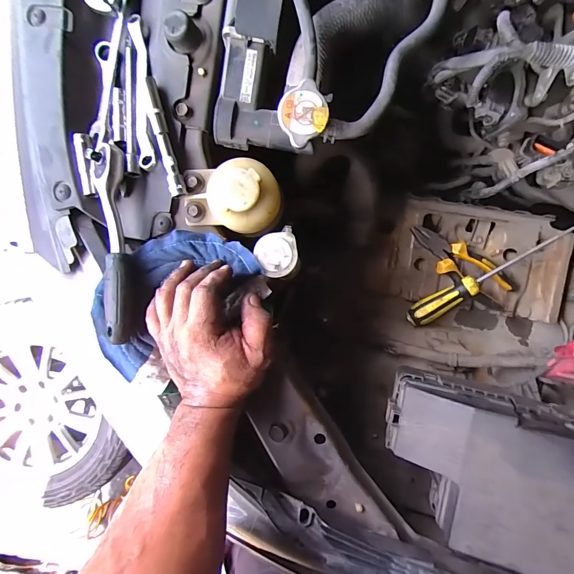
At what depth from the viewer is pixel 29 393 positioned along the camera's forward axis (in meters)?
1.280

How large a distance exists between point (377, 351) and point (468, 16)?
0.456 metres

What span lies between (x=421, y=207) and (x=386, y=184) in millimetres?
65

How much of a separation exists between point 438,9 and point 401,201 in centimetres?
25.3

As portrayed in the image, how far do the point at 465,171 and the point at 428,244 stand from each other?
190 millimetres

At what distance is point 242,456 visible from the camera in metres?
0.349

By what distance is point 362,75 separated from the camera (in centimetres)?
36.7

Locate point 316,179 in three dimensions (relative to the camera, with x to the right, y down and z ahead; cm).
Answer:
(4.0, -14.5, 48.1)

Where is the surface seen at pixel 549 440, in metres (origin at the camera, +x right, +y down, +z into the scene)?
(0.231, 0.134, 0.313)

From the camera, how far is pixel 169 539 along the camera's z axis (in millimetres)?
248

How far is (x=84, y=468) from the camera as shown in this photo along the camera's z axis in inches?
49.45

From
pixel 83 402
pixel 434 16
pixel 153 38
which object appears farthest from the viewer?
pixel 83 402

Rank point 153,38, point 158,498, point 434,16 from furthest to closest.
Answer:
point 153,38
point 434,16
point 158,498

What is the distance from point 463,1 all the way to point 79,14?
0.426 metres

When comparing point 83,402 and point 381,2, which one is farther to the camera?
point 83,402

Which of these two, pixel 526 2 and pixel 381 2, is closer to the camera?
pixel 381 2

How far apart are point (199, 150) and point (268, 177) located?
0.273 feet

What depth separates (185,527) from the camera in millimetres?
256

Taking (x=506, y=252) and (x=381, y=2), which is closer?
(x=381, y=2)

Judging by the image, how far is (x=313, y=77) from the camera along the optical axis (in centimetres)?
31.7

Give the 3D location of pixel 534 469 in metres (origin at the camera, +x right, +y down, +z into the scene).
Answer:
(0.219, 0.161, 0.316)

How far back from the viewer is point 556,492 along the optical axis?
311 millimetres

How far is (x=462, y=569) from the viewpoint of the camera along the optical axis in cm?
36.3
